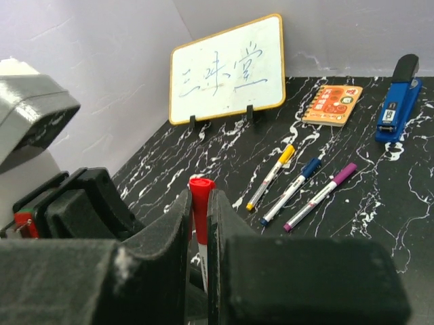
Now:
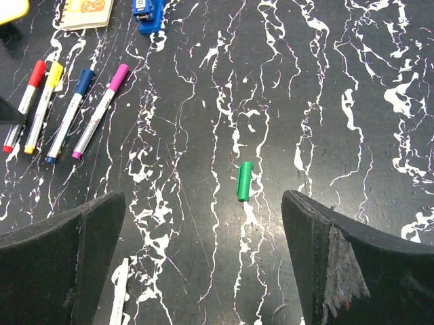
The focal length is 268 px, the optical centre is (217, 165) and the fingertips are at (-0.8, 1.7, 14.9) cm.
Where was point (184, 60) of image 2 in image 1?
[422, 177]
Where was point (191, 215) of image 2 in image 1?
out of view
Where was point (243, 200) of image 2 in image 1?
out of view
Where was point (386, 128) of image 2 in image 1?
out of view
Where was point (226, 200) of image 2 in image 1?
out of view
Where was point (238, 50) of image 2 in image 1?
out of view
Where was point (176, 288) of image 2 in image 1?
out of view
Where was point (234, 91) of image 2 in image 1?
out of view
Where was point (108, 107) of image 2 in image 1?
[327, 196]
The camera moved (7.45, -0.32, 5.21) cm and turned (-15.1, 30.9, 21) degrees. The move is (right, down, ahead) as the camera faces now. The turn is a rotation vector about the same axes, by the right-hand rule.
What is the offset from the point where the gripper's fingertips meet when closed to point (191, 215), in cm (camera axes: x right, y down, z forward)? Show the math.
Match in image 1: out of view, so can't triangulate
Depth ≈ 28.8 cm
Right of the camera = (x − centre x) × depth ÷ focal length = (191 − 217) × 28.8 ÷ 268 = -2.8 cm
Down from the camera = (y − centre y) × depth ÷ focal length = (215 − 165) × 28.8 ÷ 268 = 5.4 cm
Offset = (right, down, depth) − fingertips = (-2.8, 5.4, 28.8) − (-0.8, 1.7, 14.9) = (-2.0, 3.7, 13.9) cm
Would closing now pinch that exact spot? no
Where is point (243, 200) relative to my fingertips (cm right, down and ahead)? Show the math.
Match in image 1: out of view, so can't triangulate
Depth ≈ 27.8 cm
Right of the camera = (x − centre x) × depth ÷ focal length = (243 − 217) × 27.8 ÷ 268 = 2.7 cm
Down from the camera = (y − centre y) × depth ÷ focal length = (200 − 165) × 27.8 ÷ 268 = 3.6 cm
Offset = (right, down, depth) − fingertips = (2.7, 3.6, 27.8) − (-0.8, 1.7, 14.9) = (3.5, 1.9, 12.9) cm
Would closing now pinch that exact spot? no
